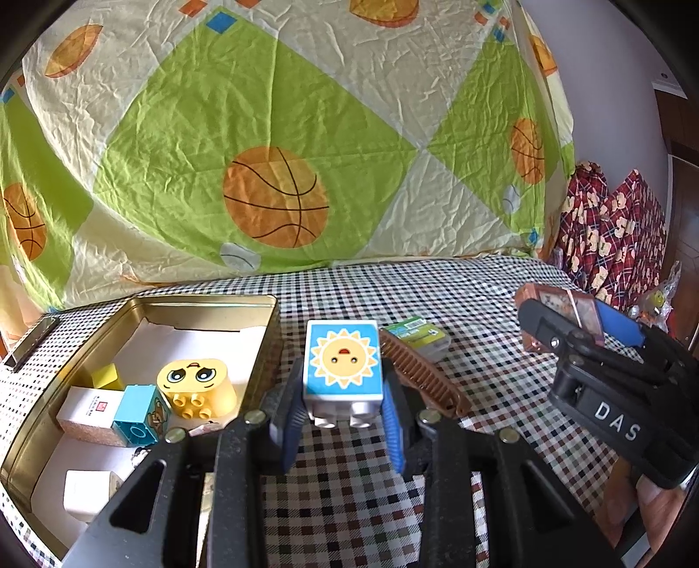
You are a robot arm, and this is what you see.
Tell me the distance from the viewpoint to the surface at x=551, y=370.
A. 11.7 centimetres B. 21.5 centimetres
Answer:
B.
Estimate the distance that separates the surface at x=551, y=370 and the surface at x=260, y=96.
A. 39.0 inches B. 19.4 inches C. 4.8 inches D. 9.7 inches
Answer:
B.
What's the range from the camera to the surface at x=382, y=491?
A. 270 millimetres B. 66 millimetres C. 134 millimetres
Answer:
C.
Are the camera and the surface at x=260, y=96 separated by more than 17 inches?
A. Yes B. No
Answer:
B.
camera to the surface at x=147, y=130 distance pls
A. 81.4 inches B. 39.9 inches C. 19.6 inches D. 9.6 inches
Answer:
D.
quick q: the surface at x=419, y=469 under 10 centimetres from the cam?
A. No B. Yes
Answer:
B.
